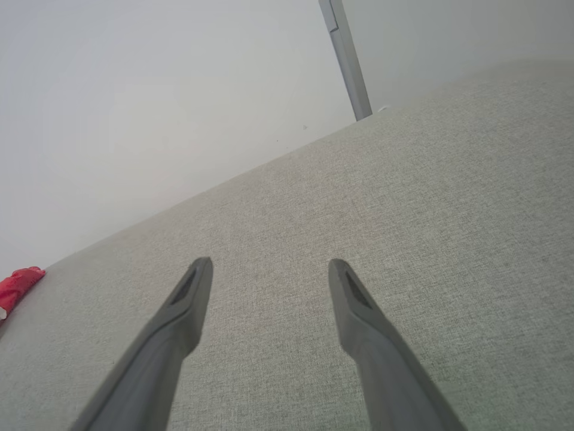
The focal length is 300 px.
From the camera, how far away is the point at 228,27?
0.503m

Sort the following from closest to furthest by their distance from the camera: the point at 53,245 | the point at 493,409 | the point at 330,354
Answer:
the point at 493,409 < the point at 330,354 < the point at 53,245

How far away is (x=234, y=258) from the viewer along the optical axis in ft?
0.914

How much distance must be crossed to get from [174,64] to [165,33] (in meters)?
0.051

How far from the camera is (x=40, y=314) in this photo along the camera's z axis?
376mm

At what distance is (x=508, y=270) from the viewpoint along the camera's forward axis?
0.177 m

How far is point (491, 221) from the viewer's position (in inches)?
8.06

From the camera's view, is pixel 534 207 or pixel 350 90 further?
pixel 350 90

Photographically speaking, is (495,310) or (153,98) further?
(153,98)

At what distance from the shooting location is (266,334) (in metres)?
0.206

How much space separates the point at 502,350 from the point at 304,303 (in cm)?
11.4

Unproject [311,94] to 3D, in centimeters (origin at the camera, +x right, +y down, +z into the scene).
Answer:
(4.7, -23.7, 58.5)

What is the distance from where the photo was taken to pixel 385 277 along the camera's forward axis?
0.669ft

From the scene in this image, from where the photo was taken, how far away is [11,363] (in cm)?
32.0

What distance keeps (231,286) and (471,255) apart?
17.9 cm

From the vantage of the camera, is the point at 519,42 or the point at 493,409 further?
the point at 519,42

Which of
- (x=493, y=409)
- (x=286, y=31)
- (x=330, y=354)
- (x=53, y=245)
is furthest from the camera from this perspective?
(x=53, y=245)

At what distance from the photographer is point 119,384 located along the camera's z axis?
0.193ft

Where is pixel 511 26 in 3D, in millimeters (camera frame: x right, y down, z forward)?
(441, -371, 587)

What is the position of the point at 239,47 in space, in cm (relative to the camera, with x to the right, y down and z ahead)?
(-8.6, -30.3, 52.4)

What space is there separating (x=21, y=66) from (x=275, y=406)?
2.303 feet

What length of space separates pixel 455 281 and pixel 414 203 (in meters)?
0.077

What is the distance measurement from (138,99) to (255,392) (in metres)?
0.575
